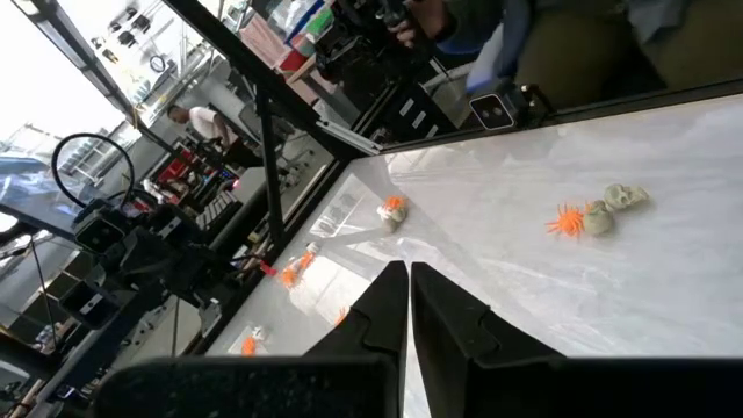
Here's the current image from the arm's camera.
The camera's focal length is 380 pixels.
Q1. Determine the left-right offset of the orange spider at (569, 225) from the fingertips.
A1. right 13.1cm

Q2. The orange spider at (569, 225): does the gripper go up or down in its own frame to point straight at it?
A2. down

